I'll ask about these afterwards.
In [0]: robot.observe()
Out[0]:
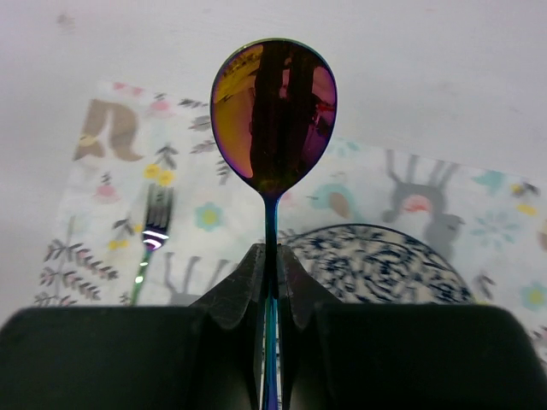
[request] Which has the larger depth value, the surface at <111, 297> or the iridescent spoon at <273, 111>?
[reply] surface at <111, 297>
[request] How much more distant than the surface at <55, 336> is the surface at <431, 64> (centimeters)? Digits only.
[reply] 27.8
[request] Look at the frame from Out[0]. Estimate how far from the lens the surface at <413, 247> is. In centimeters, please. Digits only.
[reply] 28.1
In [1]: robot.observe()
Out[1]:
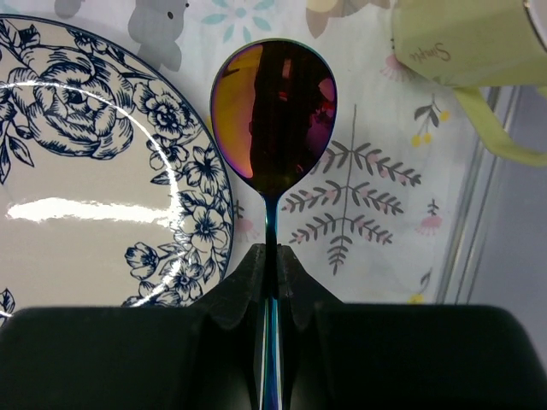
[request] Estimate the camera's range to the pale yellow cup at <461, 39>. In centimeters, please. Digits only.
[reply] 14.7
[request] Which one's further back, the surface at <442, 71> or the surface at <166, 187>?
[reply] surface at <166, 187>
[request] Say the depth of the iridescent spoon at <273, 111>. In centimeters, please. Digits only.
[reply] 10.9
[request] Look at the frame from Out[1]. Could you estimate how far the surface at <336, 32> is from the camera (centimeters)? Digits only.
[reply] 20.6
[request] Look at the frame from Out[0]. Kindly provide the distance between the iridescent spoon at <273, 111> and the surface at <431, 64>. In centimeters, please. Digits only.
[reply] 26.9
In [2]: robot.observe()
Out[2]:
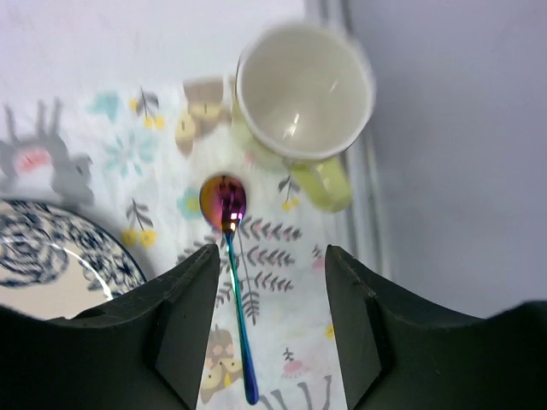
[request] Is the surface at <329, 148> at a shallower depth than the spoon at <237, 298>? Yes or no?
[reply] Yes
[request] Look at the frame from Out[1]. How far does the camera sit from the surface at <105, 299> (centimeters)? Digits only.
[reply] 21.9
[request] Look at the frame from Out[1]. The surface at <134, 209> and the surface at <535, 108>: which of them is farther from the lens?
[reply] surface at <535, 108>
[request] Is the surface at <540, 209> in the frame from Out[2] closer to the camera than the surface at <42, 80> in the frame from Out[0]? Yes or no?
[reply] Yes
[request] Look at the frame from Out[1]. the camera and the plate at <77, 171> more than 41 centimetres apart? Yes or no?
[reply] No
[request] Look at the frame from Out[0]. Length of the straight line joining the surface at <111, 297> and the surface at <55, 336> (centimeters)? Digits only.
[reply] 30.8
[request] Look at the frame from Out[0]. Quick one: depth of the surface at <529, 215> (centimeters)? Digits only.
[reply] 29.7
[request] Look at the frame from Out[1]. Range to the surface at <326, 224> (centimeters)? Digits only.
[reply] 23.5
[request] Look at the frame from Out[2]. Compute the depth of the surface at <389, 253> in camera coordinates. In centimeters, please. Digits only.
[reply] 33.5
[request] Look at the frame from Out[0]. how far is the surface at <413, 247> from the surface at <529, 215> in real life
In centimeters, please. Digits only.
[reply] 11.6
